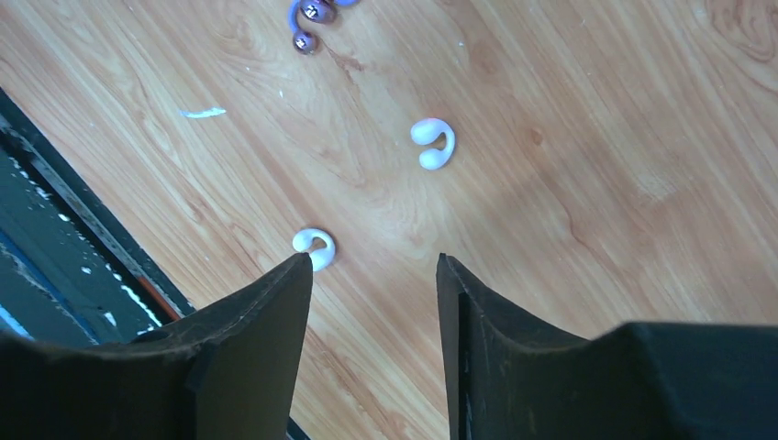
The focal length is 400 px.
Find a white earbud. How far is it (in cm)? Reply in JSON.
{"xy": [427, 128], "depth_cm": 21.3}
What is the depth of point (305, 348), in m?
0.285
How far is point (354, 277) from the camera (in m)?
0.260
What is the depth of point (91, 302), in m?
0.314
